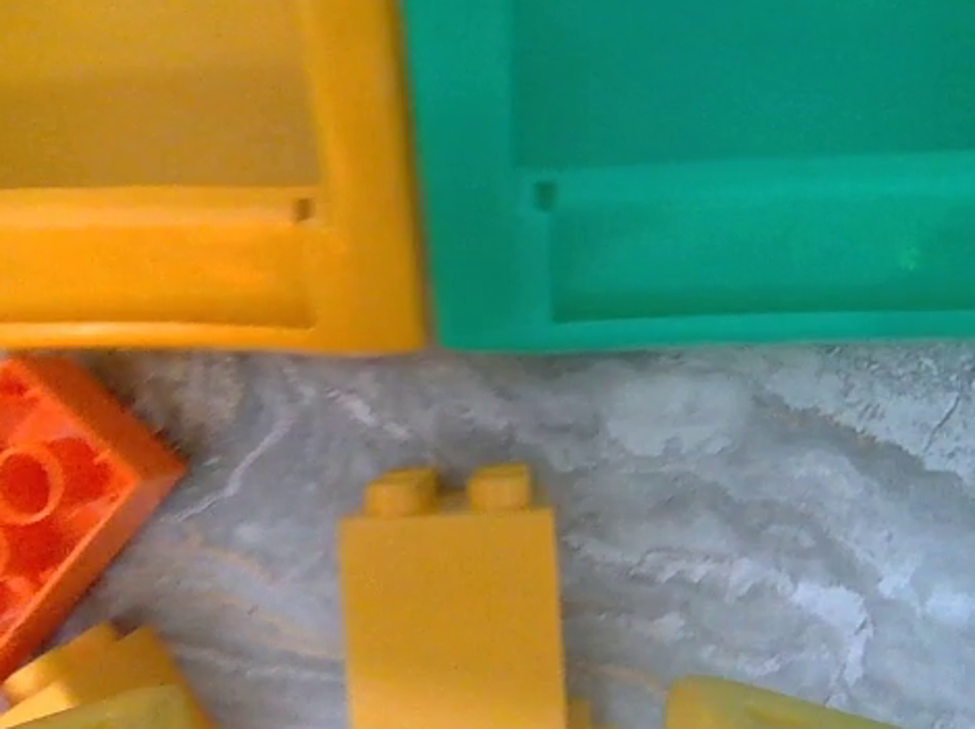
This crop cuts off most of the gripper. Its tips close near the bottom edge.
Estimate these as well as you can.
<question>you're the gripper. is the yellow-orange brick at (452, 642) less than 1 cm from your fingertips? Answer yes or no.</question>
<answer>no</answer>
